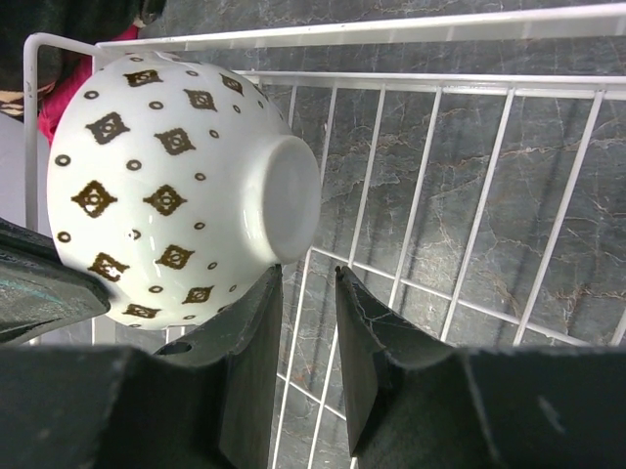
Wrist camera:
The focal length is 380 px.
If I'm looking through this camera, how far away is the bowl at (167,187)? 0.114 m
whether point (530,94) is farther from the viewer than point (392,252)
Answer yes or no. no
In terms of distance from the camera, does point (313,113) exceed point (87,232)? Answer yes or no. yes
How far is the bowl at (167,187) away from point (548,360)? 0.106 m
